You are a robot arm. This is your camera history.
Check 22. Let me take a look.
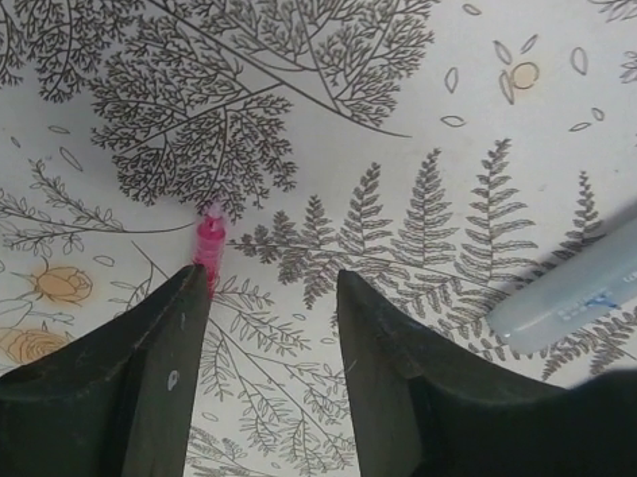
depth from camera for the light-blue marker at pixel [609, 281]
0.173 meters
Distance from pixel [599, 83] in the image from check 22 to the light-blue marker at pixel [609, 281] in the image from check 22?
0.063 meters
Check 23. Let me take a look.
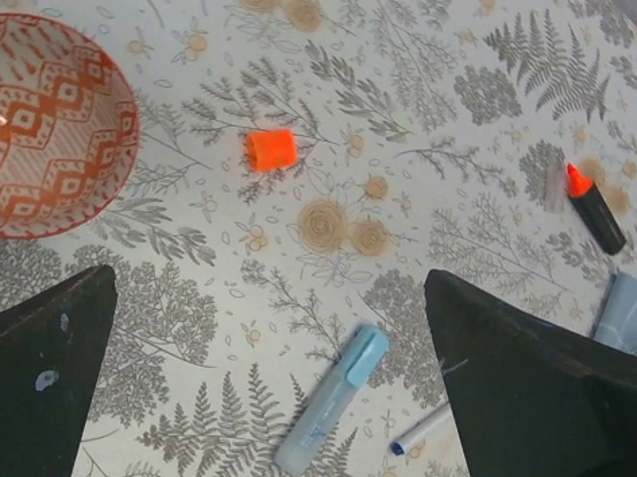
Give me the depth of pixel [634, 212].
0.545 meters
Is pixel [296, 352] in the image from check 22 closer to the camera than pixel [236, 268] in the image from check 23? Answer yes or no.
yes
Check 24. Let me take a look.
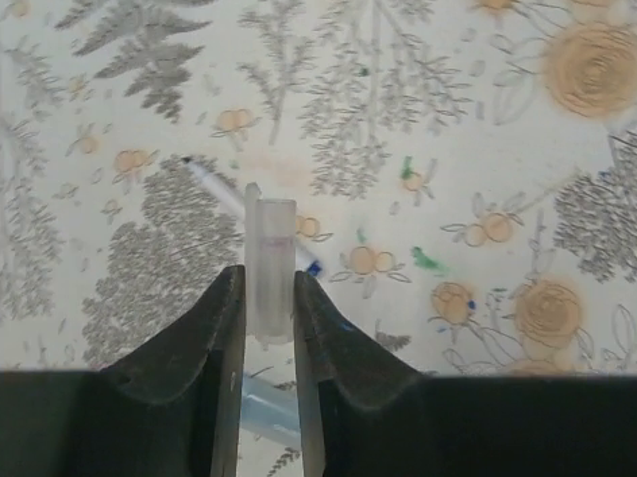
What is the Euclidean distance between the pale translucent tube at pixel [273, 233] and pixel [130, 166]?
0.154 meters
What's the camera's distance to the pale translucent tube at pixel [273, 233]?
0.144 meters
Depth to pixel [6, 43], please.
0.276 meters
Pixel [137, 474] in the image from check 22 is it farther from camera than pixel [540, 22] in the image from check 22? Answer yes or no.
no
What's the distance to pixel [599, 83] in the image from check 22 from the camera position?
0.148 meters
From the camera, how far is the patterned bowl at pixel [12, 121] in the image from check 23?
0.292 meters
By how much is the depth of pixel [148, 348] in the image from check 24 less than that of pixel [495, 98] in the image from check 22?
0.060 meters
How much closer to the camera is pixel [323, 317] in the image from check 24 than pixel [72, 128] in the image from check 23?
0.200 meters
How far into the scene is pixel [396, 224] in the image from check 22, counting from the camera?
0.173 meters
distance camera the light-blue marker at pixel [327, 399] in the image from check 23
0.376 meters
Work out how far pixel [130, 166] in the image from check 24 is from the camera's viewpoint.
0.267 meters
